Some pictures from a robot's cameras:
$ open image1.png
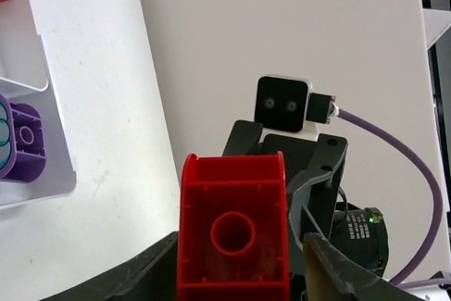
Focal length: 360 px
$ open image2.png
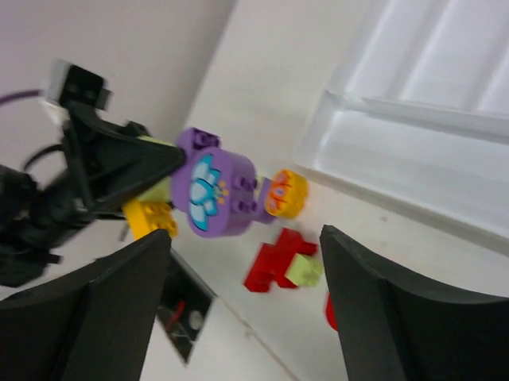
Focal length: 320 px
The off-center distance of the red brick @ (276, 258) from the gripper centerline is 3.2 centimetres right.
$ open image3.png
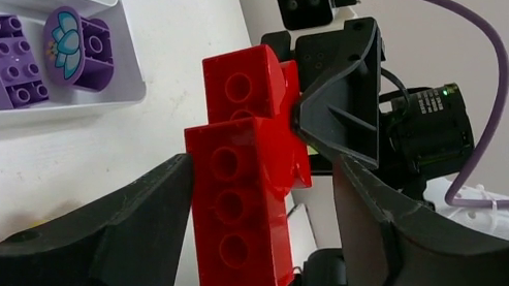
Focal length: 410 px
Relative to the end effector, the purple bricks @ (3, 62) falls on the left.
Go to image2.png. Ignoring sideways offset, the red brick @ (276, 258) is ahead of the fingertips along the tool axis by 10.4 centimetres.
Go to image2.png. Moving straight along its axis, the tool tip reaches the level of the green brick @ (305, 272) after 7.8 centimetres.
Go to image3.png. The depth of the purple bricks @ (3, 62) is 25.9 centimetres.
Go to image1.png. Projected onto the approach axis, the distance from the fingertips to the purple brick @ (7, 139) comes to 10.6 centimetres.
